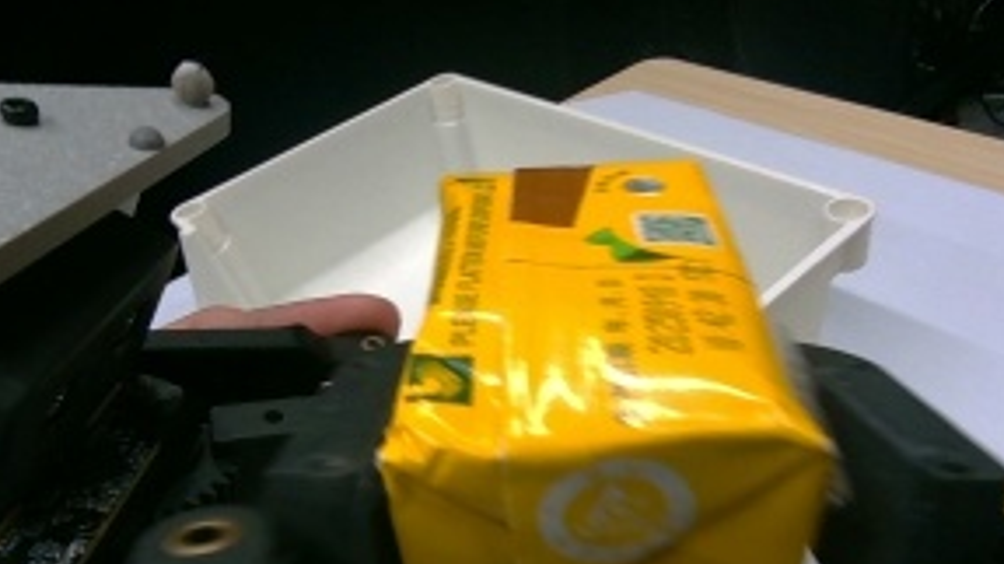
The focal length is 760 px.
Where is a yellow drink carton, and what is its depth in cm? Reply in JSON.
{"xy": [610, 450], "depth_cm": 6.4}
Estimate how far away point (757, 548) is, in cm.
7.1
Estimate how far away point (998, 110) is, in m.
1.700
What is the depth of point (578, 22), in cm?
164.1
